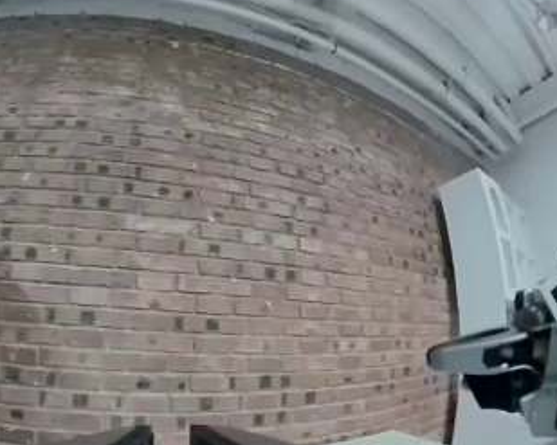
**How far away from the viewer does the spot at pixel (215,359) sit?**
28.0 in

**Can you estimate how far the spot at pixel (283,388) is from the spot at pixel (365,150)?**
46.0 in

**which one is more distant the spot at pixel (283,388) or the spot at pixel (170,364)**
The spot at pixel (283,388)

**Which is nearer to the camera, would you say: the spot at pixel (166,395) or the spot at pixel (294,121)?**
The spot at pixel (166,395)

